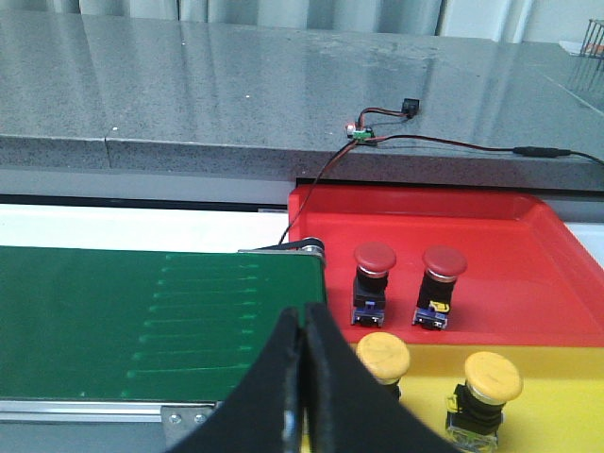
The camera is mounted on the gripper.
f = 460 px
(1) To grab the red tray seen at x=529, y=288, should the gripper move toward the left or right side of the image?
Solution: right
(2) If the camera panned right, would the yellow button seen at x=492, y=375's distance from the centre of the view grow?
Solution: no
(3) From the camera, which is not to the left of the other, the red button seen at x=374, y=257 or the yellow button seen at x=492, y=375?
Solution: the yellow button
